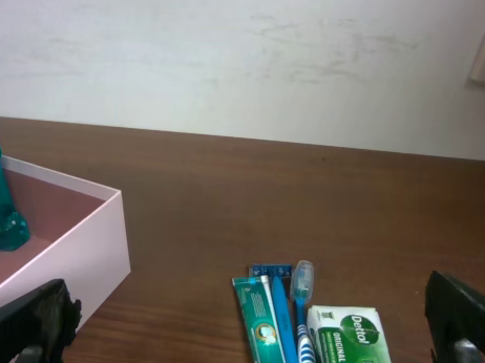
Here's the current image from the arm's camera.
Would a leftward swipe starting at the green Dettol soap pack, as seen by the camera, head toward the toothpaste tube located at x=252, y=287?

yes

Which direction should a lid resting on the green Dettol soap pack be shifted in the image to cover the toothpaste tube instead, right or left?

left

